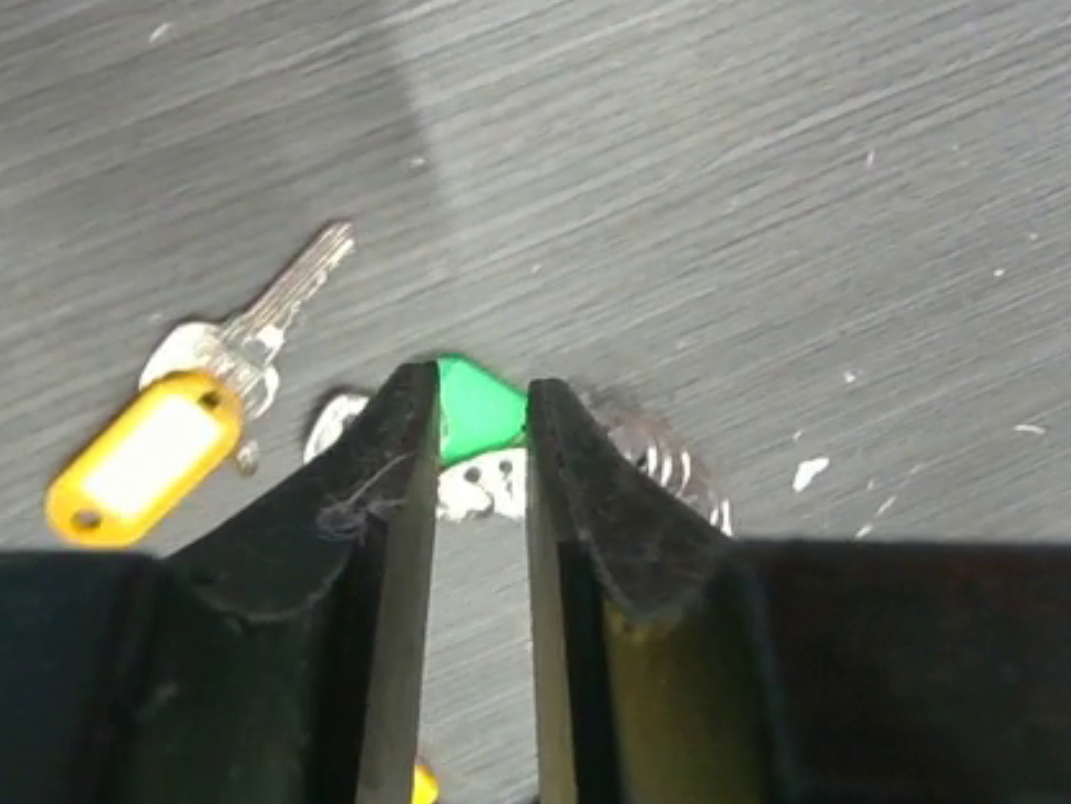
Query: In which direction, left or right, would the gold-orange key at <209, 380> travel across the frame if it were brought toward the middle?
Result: Right
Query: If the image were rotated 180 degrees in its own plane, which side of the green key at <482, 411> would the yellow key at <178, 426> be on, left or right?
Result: Right
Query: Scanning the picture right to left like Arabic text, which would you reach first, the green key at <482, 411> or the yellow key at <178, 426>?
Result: The green key
